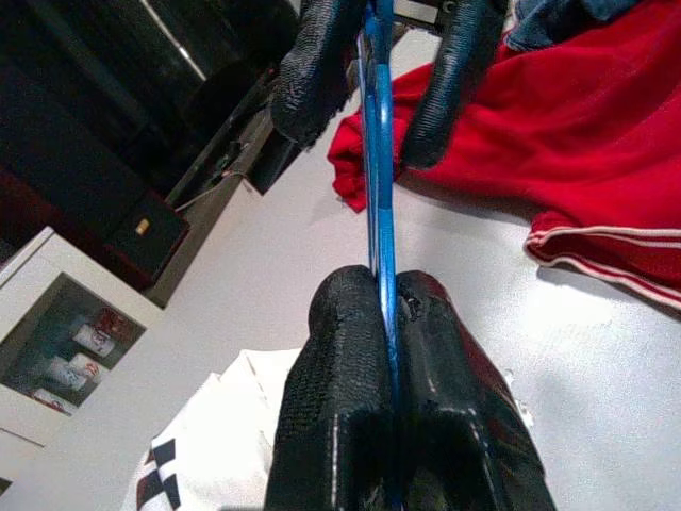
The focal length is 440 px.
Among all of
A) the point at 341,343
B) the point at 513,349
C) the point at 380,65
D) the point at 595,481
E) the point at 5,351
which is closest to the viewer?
the point at 341,343

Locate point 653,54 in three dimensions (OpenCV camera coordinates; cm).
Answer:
(22.3, -14.4, 30.7)

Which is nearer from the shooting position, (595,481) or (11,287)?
(595,481)

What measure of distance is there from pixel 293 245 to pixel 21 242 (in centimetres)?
96.0

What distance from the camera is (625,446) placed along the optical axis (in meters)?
0.185

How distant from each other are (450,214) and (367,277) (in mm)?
314

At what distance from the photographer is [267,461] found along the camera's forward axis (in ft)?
0.838

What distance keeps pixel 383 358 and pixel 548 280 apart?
0.781 feet

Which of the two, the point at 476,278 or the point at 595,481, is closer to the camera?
the point at 595,481

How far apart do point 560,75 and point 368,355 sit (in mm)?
405

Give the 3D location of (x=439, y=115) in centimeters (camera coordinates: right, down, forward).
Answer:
(2.6, -3.8, 11.5)

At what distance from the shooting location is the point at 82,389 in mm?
963

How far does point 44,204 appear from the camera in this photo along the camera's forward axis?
3.254 ft

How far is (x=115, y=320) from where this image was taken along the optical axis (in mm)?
1016

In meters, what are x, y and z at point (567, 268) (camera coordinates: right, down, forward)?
(0.139, 0.008, 0.266)

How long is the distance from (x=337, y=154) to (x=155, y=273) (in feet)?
2.671

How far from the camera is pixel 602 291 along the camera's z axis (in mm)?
240

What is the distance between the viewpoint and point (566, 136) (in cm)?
33.8

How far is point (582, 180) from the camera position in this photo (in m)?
0.293

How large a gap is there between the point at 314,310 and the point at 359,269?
1.3 centimetres

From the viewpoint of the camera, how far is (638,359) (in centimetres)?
20.5

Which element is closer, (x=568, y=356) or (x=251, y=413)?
(x=568, y=356)

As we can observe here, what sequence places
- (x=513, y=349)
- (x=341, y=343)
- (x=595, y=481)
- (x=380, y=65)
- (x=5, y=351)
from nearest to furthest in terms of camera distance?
(x=341, y=343)
(x=380, y=65)
(x=595, y=481)
(x=513, y=349)
(x=5, y=351)
